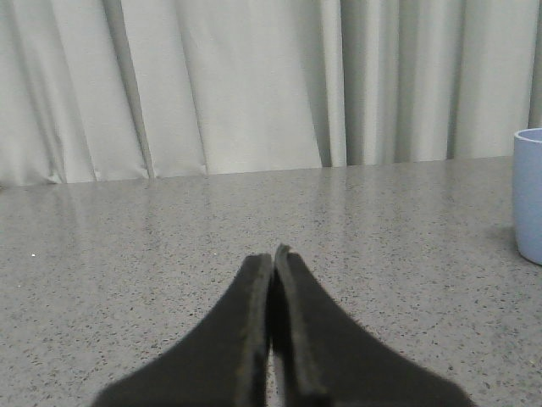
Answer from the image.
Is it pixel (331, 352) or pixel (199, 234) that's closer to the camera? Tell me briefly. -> It's pixel (331, 352).
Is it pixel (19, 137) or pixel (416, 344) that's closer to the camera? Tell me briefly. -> It's pixel (416, 344).
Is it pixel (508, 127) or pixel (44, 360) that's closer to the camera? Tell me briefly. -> It's pixel (44, 360).
